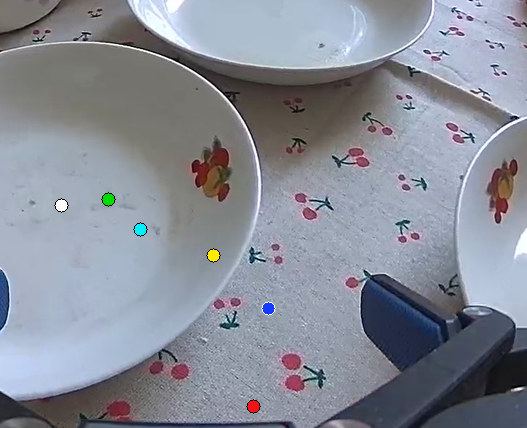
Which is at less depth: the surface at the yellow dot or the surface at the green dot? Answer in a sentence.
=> From the camera's viewpoint, the closer of the surface at the yellow dot and the surface at the green dot is the surface at the yellow dot.
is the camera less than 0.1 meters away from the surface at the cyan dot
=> no
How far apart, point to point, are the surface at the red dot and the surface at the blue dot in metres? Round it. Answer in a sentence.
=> From the surface at the red dot to the surface at the blue dot it is 0.04 meters.
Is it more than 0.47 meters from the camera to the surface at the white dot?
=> no
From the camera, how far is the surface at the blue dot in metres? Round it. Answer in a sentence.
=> The surface at the blue dot sits 0.20 meters from the camera.
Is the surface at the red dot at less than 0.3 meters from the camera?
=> yes
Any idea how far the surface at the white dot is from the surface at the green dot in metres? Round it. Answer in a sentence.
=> The estimated distance from the surface at the green dot to the surface at the white dot is 0.02 meters.
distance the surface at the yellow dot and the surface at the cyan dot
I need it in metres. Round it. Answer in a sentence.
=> Measured in 3D, the distance from the surface at the yellow dot to the surface at the cyan dot is 0.04 meters.
